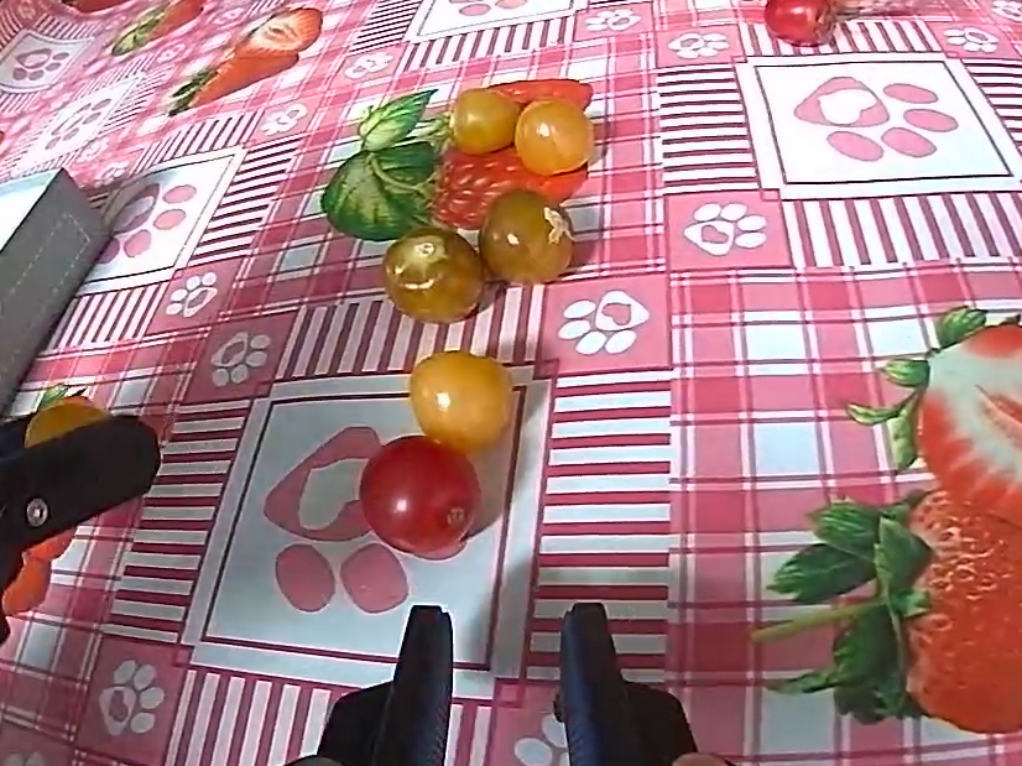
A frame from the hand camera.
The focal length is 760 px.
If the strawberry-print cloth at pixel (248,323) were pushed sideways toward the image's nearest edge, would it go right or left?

left

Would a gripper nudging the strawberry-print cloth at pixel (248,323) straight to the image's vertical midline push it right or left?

right

